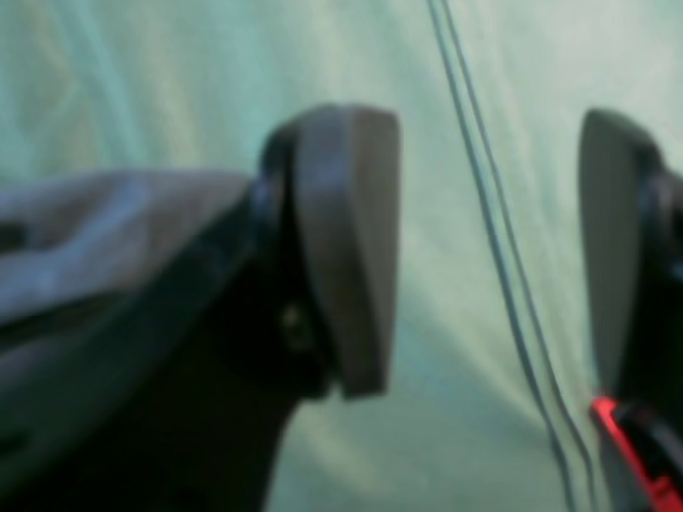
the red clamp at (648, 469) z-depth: 22.7 centimetres
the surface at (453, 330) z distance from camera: 24.0 centimetres
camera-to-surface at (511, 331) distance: 23.9 centimetres
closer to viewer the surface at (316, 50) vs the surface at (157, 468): The surface at (157, 468)
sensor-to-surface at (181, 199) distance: 24.2 centimetres
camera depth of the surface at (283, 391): 9.7 centimetres
